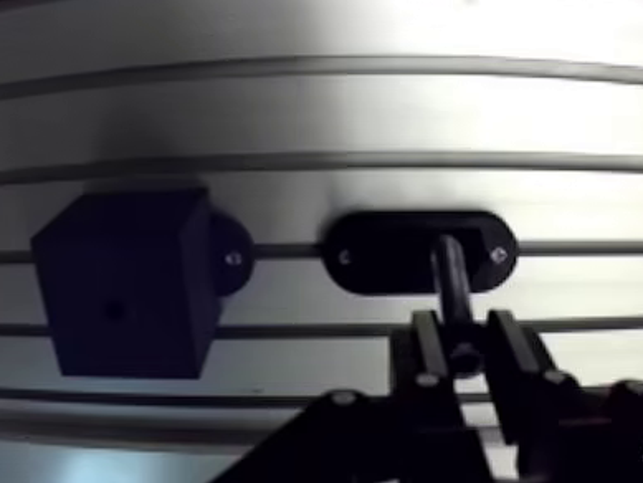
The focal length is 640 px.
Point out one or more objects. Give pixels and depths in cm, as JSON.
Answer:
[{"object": "bolt", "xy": [450, 280], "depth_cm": 18.9}, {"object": "bright screw", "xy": [496, 258], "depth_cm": 32.9}]

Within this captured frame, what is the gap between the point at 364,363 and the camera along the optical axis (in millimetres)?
370

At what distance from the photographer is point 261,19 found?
301mm

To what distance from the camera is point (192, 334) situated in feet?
0.942

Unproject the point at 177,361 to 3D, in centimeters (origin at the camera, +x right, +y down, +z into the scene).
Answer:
(-6.8, 5.6, 29.2)

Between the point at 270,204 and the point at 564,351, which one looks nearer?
the point at 270,204

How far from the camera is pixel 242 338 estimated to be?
0.369 metres

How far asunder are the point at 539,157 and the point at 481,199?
0.130ft

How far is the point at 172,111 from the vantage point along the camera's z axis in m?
0.319

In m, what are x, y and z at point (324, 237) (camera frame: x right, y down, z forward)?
(0.002, -0.002, 0.343)

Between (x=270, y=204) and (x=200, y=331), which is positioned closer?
(x=200, y=331)

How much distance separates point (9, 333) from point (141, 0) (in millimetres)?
225

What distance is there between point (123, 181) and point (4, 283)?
110mm

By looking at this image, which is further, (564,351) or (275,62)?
(564,351)

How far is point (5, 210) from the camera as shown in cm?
34.2

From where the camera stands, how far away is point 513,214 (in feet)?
1.095

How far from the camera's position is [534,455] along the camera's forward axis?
12.7 cm

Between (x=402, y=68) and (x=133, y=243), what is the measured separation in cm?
15.8
